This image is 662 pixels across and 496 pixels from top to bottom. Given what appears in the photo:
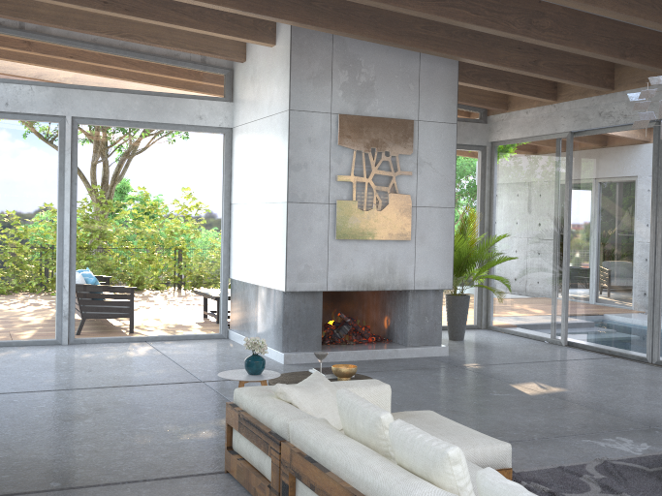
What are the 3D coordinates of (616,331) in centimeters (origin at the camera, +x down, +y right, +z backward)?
(100, 340, -1008)

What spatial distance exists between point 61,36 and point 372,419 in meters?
7.89

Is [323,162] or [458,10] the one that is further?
[323,162]

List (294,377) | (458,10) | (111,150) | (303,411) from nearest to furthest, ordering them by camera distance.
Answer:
1. (303,411)
2. (294,377)
3. (458,10)
4. (111,150)

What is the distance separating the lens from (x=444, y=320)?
1233 centimetres

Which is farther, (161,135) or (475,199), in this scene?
(475,199)

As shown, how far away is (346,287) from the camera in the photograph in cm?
936

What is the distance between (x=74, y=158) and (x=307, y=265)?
10.6 ft

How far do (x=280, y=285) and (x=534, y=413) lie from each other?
3319mm

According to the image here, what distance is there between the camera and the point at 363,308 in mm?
10926

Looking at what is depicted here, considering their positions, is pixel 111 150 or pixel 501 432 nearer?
pixel 501 432

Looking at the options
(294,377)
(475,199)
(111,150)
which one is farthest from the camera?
(475,199)

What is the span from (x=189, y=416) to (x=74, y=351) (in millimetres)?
3611

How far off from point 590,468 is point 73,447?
3336 mm

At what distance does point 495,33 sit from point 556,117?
10.7 ft

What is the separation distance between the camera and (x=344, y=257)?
934 cm

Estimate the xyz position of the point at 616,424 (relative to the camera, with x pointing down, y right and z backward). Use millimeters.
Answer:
(1366, 2207, -6543)

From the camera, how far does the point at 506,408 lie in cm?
709

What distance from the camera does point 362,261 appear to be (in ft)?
30.9

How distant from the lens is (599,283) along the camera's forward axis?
10.4 metres

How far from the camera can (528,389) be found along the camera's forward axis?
25.9 ft

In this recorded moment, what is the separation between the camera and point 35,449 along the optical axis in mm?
5646

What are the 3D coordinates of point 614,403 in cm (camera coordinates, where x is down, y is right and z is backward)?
(135, 245, -734)
